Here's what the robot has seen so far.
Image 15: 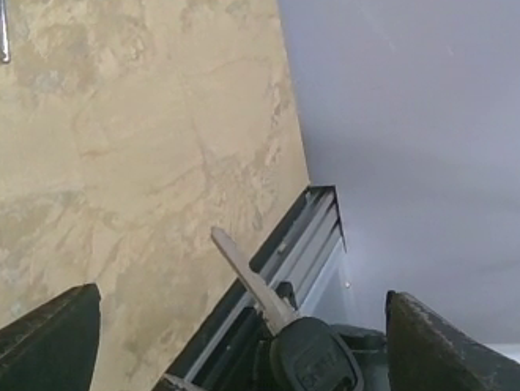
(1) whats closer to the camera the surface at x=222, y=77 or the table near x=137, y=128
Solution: the table near x=137, y=128
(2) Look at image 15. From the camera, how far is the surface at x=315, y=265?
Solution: 737 millimetres
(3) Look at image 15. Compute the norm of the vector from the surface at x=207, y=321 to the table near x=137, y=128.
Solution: 177 millimetres
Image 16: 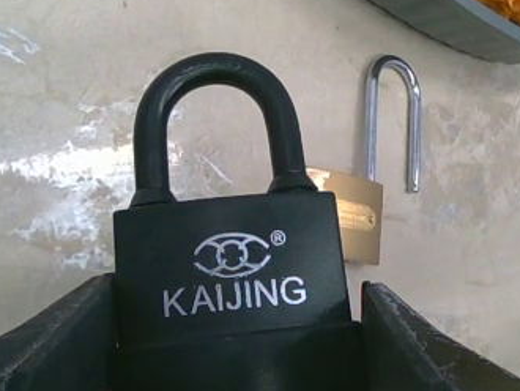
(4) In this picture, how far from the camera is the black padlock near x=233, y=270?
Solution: 135 millimetres
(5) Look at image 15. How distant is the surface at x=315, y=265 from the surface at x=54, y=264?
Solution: 426 millimetres
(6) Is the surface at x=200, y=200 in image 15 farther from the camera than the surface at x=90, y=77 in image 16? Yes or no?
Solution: yes
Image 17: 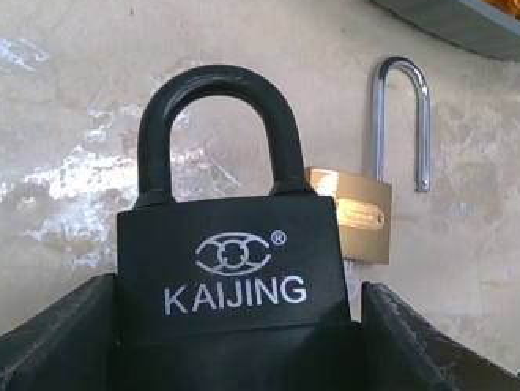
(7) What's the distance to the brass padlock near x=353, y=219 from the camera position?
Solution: 322 millimetres
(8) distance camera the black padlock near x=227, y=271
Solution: 136 millimetres
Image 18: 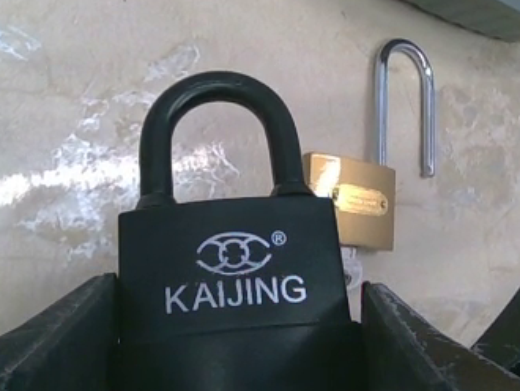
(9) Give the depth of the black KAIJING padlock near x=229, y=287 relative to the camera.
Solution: 135 millimetres
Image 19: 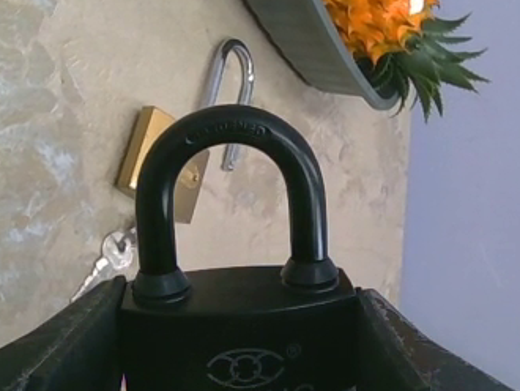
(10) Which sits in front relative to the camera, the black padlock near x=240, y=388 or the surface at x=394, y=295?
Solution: the black padlock near x=240, y=388
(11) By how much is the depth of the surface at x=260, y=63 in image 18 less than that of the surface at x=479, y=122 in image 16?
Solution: 100 millimetres
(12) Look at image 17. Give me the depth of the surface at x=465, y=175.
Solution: 393 millimetres
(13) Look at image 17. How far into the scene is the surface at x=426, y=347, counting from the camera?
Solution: 102 millimetres
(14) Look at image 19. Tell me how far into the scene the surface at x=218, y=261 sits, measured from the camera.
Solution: 396 millimetres
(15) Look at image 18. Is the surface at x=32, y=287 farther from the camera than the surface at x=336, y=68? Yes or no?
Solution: no
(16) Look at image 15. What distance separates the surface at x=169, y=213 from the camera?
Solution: 467 millimetres
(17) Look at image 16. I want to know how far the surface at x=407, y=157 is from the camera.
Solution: 372 millimetres
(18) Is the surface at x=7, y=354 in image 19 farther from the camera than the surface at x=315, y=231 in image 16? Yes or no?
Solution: no
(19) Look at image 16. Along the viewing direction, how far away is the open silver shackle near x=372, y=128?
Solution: 348 millimetres
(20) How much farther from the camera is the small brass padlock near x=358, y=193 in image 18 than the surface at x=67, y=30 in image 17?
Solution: 48 millimetres
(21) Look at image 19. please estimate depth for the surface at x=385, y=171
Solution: 671 millimetres
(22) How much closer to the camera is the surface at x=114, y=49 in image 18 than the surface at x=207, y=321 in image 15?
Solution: 237 millimetres
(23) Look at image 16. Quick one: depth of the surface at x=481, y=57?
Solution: 412 millimetres
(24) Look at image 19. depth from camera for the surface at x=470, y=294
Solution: 746 millimetres
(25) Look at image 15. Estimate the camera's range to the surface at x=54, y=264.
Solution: 356 millimetres
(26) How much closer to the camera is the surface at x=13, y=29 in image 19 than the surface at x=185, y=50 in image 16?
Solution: 38 millimetres
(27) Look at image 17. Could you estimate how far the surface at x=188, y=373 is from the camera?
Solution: 131 millimetres
